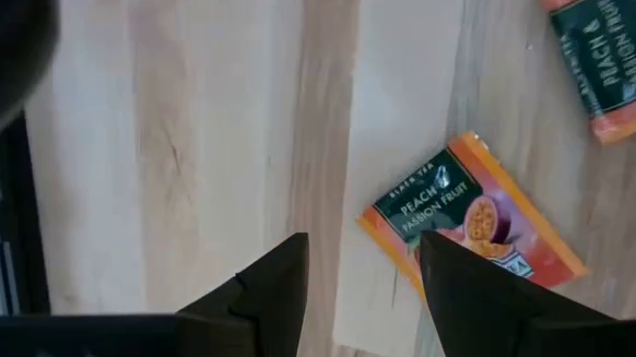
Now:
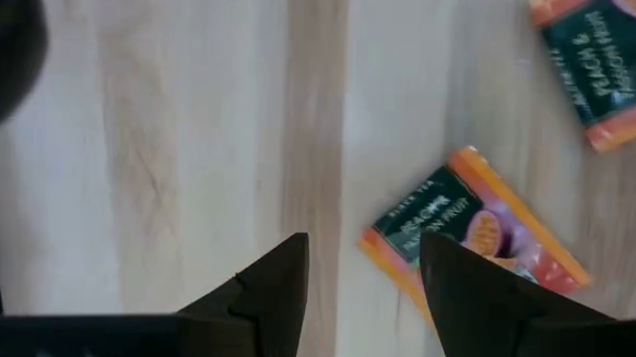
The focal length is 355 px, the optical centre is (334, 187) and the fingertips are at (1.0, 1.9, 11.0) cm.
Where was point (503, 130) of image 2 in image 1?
[506, 118]
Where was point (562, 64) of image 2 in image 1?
[569, 52]
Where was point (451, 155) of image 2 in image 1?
[453, 140]
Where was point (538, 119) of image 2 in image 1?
[543, 108]
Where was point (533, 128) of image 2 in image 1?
[538, 117]
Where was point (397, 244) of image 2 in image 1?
[397, 225]
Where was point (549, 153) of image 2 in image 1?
[551, 143]
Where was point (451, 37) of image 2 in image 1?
[460, 24]
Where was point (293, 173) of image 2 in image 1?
[301, 154]
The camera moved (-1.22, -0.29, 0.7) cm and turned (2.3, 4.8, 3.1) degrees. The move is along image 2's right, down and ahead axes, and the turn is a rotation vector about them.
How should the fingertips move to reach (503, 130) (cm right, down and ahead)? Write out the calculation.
Same point in image 1: (506, 118)
Lens distortion: small
With the camera's turn undone = (506, 118) rotated by (-2.3, -4.8, -3.1) degrees = (466, 127)
Shift in x = 466 - 503 = -37 px
Pixels from centre = 466 - 334 = 132 px
Depth = (focal length × move right - pixels from centre × move ahead) / shift = (355 × (-1.22) - 132 × 0.7) / (-37) = (-433.1 - 92.4) / (-37) = -525.5 / (-37) = 14.2 cm
Right of the camera = (x - centre x) × depth / focal length = (503 - 334) × 14.2 / 355 = 6.8 cm
Down from the camera = (y - centre y) × depth / focal length = (130 - 187) × 14.2 / 355 = -2.3 cm
Offset = (right, down, depth) - fingertips = (6.8, -2.3, 14.2) - (1.0, 1.9, 11.0) = (5.8, -4.2, 3.2) cm
Between the fingers? no
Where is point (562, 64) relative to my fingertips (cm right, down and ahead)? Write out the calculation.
Same point in image 1: (569, 52)
Lens distortion: small
With the camera's turn undone = (569, 52) rotated by (-2.3, -4.8, -3.1) degrees = (519, 63)
Shift in x = 519 - 562 = -43 px
Pixels from centre = 519 - 334 = 185 px
Depth = (focal length × move right - pixels from centre × move ahead) / shift = (355 × (-1.22) - 185 × 0.7) / (-43) = (-433.1 - 129.5) / (-43) = -562.6 / (-43) = 13.1 cm
Right of the camera = (x - centre x) × depth / focal length = (562 - 334) × 13.1 / 355 = 8.4 cm
Down from the camera = (y - centre y) × depth / focal length = (64 - 187) × 13.1 / 355 = -4.5 cm
Offset = (right, down, depth) - fingertips = (8.4, -4.5, 13.1) - (1.0, 1.9, 11.0) = (7.4, -6.4, 2.1) cm
Between the fingers? no
